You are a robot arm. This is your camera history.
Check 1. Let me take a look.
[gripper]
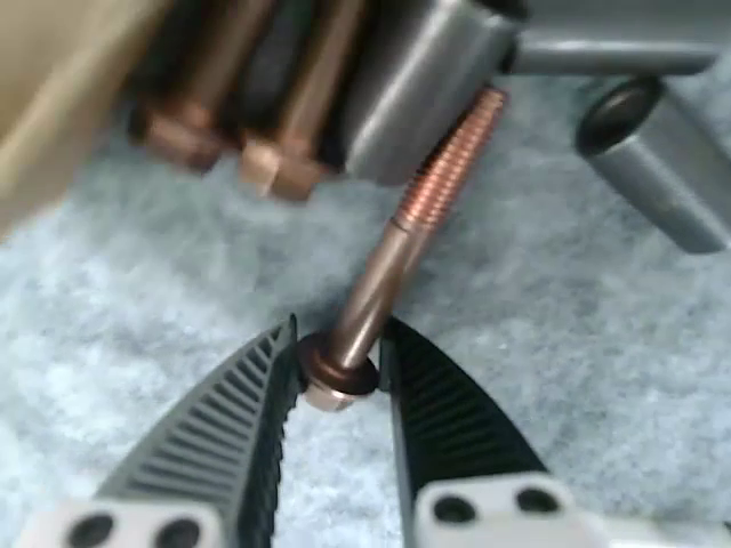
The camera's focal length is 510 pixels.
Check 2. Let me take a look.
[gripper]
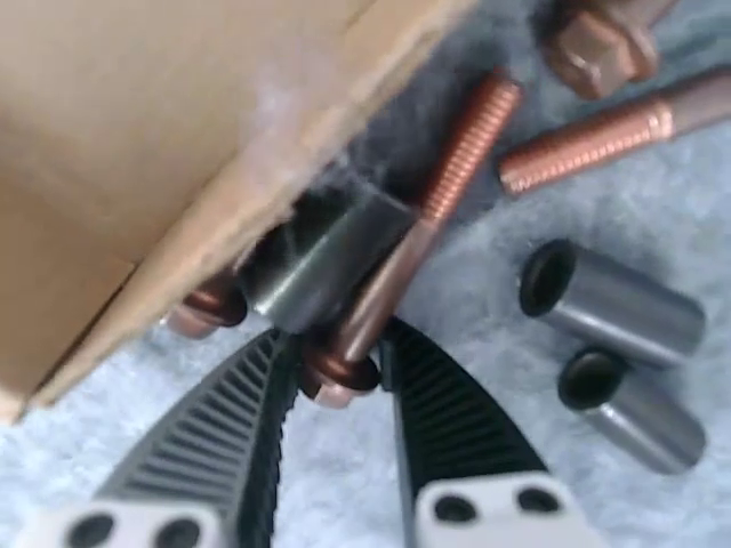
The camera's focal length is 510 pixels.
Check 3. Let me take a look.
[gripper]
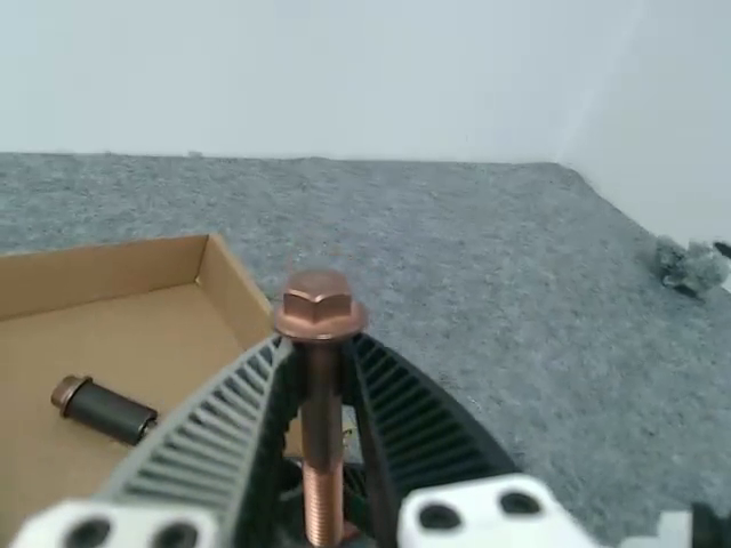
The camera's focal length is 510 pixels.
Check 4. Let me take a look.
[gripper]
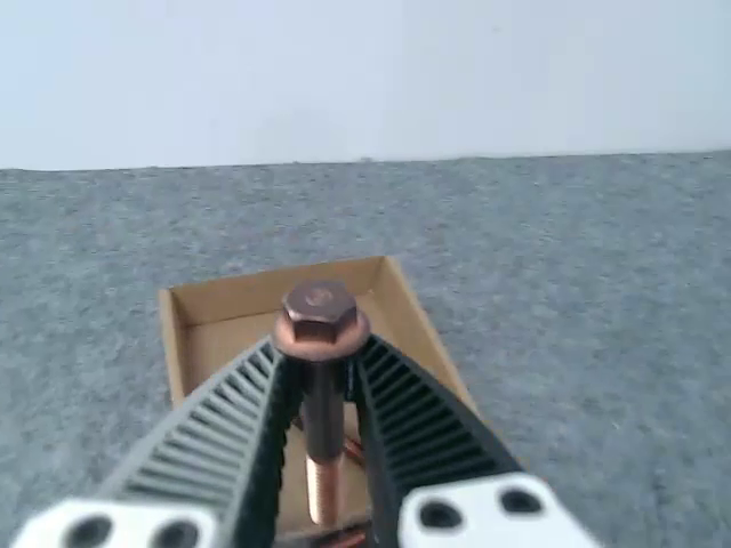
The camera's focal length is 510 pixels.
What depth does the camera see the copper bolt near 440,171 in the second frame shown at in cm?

Maybe 9.5 cm.

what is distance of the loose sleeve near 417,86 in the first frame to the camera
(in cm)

7.7 cm, roughly.

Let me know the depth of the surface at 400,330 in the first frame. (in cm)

I'd estimate 11.9 cm.

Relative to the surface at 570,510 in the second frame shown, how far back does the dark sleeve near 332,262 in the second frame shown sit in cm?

The dark sleeve near 332,262 in the second frame shown is farther by 2.0 cm.

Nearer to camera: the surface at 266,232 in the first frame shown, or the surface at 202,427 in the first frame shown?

Looks like the surface at 202,427 in the first frame shown.

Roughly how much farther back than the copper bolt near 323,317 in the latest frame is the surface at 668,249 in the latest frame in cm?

The surface at 668,249 in the latest frame is farther by 36.2 cm.

